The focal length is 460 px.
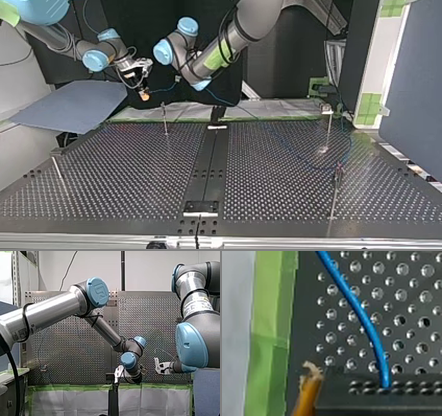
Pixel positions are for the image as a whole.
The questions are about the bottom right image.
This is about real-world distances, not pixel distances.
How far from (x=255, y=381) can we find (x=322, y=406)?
324 millimetres

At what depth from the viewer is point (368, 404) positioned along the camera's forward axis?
0.112 m

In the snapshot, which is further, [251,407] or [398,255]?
[251,407]

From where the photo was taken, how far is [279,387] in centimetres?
41.9

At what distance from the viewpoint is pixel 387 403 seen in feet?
0.369

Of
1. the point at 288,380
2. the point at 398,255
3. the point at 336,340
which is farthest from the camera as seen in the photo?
the point at 288,380

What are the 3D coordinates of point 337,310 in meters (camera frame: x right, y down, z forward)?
(0.004, -0.020, 0.383)

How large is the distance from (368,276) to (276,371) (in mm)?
122

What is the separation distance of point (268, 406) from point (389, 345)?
0.132m

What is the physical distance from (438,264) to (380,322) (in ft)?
0.220

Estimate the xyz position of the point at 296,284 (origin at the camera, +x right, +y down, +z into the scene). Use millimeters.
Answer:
(-30, -42, 397)

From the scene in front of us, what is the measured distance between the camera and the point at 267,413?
0.429 metres

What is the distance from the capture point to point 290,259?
0.397 meters

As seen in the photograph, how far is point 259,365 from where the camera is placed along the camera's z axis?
1.395 ft

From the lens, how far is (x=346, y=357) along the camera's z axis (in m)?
0.385

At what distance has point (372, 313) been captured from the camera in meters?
0.369

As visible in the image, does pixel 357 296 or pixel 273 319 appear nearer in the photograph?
pixel 357 296
